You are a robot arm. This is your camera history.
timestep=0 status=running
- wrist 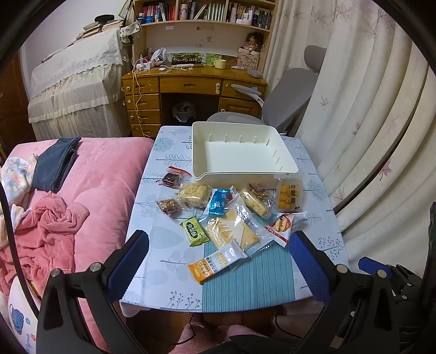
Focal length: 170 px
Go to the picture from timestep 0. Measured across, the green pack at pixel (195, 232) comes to 41 millimetres.
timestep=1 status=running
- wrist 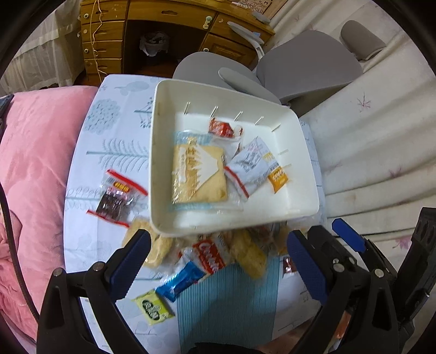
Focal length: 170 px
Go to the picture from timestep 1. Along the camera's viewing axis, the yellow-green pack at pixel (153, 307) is 206 millimetres out.
